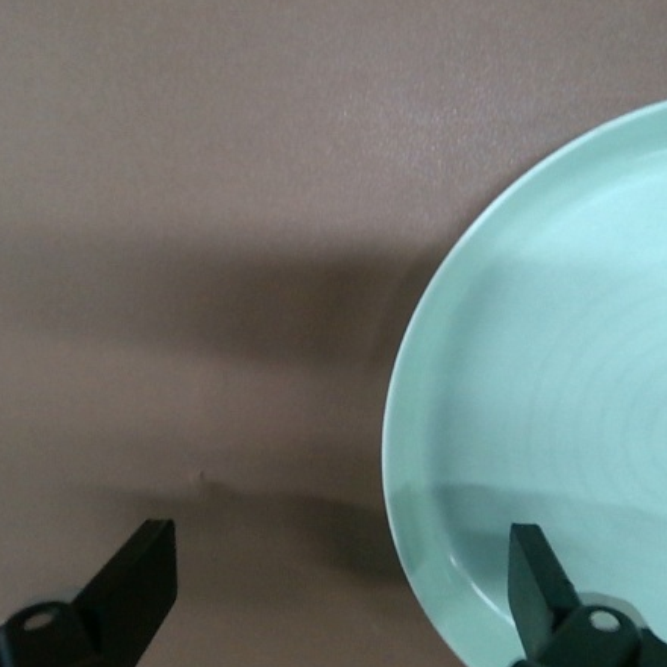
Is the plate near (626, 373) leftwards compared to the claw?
nope
